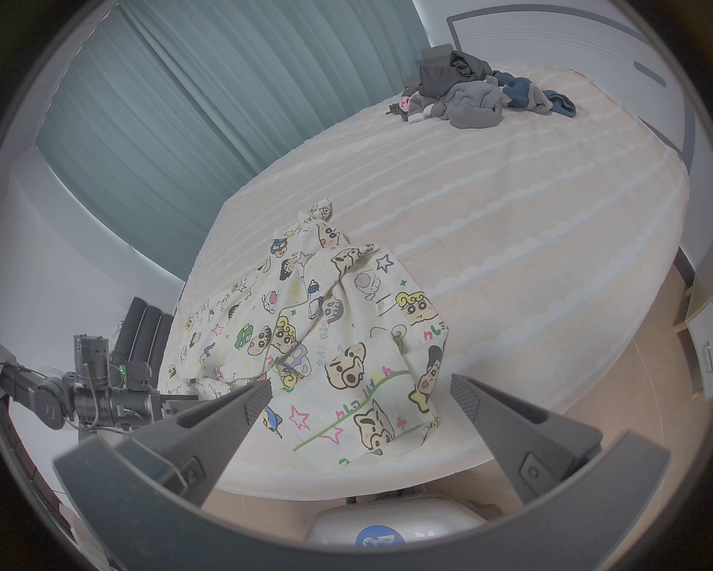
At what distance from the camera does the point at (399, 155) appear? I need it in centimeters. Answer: approximately 39.6 centimeters
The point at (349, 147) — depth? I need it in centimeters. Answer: approximately 55.7 centimeters
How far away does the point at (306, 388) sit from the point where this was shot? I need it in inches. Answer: approximately 6.7 inches
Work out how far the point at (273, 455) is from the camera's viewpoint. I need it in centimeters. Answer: approximately 17.3 centimeters
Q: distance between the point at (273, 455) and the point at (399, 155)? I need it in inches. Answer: approximately 23.4 inches
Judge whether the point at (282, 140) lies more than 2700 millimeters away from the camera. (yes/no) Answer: no
